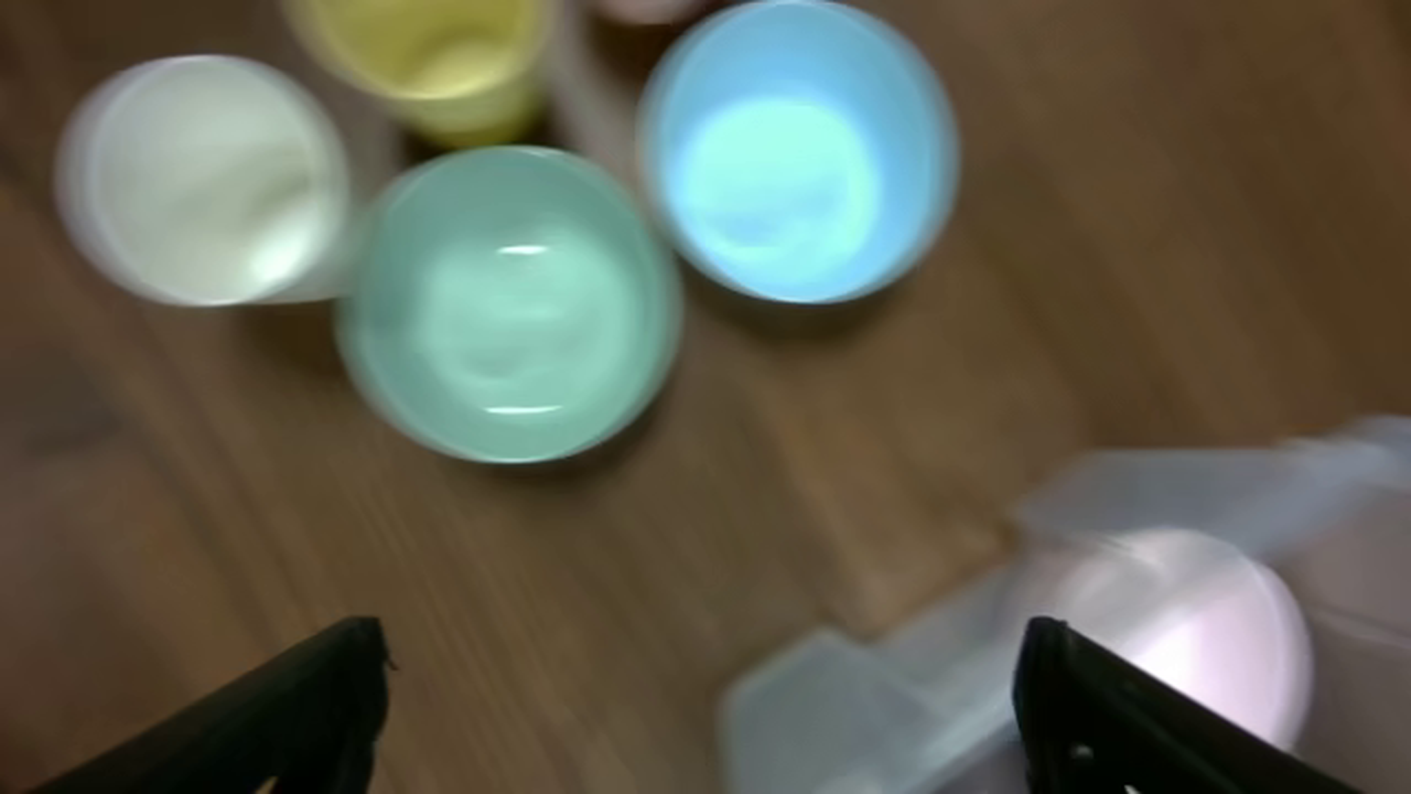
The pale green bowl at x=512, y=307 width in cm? 13.1 cm
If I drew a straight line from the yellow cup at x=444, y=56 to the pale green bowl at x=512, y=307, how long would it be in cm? 11.4 cm
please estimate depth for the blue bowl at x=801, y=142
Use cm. 32.8 cm
